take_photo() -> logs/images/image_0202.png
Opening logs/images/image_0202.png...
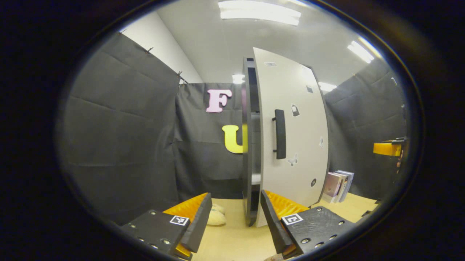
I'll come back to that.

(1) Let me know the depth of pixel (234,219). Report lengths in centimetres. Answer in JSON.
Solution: {"estimate_cm": 51.3}
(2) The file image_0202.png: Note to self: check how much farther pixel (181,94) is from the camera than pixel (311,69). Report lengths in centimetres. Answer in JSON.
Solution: {"estimate_cm": 80.2}
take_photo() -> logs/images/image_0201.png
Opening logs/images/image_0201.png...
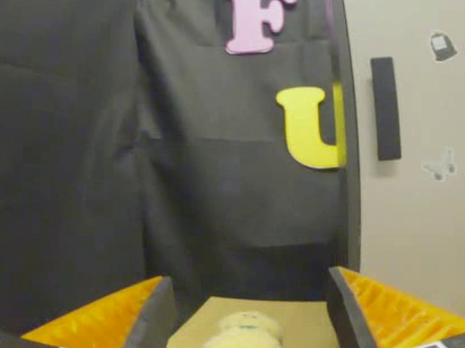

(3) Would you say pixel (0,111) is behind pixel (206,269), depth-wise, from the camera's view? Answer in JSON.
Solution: {"estimate": false}
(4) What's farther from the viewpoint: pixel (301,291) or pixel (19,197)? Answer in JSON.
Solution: {"estimate": "pixel (301,291)"}
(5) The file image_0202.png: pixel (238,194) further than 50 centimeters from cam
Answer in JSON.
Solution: {"estimate": true}
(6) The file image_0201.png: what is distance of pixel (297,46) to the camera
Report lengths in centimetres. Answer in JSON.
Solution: {"estimate_cm": 126.8}
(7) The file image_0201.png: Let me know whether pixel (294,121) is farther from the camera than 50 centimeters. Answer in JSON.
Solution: {"estimate": true}
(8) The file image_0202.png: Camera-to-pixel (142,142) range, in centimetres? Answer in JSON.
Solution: {"estimate_cm": 71.1}
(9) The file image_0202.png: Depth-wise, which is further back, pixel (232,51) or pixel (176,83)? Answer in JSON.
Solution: {"estimate": "pixel (232,51)"}
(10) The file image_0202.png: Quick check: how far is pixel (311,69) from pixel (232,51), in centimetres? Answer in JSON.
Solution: {"estimate_cm": 217.5}
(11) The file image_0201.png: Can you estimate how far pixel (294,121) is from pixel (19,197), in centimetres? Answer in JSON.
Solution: {"estimate_cm": 91.5}
